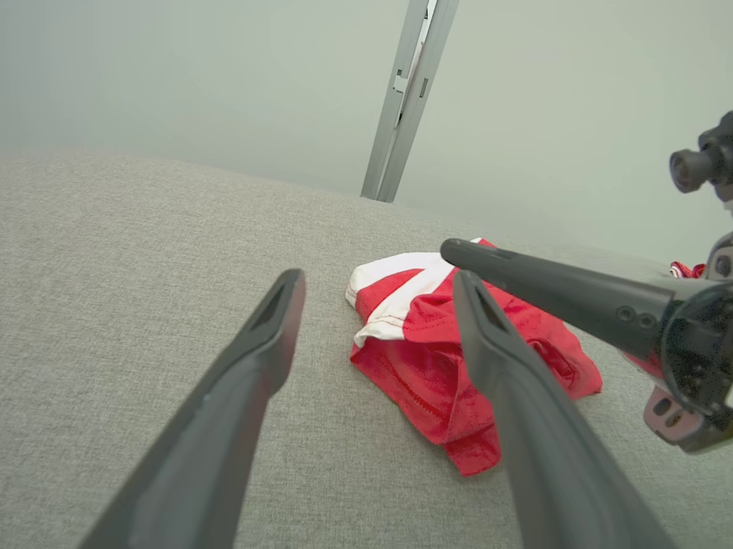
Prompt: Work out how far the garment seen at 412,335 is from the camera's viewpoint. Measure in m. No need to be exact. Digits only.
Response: 0.21

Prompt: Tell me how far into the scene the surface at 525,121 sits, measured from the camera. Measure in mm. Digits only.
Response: 746

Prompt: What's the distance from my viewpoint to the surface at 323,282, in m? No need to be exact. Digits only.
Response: 0.31

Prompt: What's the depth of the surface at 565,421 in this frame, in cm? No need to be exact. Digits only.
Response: 7

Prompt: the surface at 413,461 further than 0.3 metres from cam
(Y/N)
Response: N

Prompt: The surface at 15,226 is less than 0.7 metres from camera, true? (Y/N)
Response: Y

